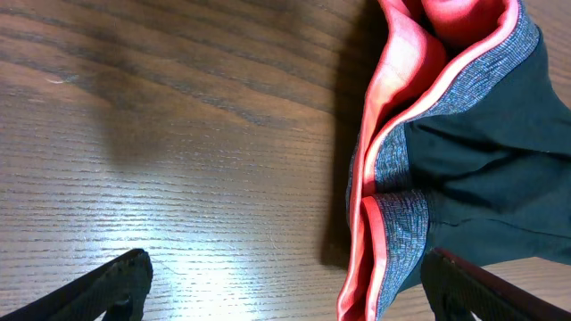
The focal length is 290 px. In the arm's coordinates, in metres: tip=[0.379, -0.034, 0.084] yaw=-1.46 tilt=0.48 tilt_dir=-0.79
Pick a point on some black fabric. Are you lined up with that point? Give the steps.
Black fabric: pixel (491, 152)
Where the gripper would land: (228, 191)
Offset right in the image ≈ 0.207 m
Offset up in the image ≈ 0.021 m
Image right, in the arm's axes = (cos(yaw), sin(yaw)) = (cos(-1.46), sin(-1.46)) = (0.111, -0.994)
Image up, in the arm's axes = (-sin(yaw), cos(yaw)) = (0.994, 0.111)
Move = offset right × image right + offset up × image up = 0.207 × (0.111, -0.994) + 0.021 × (0.994, 0.111) = (0.044, -0.203) m
New position = tip + move = (0.379, -0.034) + (0.044, -0.203) = (0.423, -0.237) m
Distance to move = √(0.044² + (-0.203)²) = 0.208 m
Lined up (within 0.02 m)? 0.208 ≥ 0.02, so no
